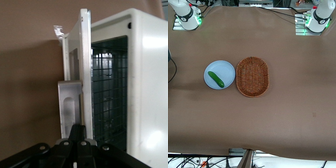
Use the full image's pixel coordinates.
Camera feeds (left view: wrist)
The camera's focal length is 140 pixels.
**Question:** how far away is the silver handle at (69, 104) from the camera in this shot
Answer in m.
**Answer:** About 0.158 metres from the camera.

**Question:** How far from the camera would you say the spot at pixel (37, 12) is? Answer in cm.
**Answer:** Around 28.5 centimetres.

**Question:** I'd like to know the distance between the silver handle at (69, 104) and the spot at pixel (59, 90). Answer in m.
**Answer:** ~0.020 metres

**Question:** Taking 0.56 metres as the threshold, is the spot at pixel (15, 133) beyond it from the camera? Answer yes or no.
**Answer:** No.

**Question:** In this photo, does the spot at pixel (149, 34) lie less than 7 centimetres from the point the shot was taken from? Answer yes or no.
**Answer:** No.

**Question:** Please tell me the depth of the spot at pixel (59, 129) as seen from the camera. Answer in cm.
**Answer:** 33.9 centimetres, roughly.

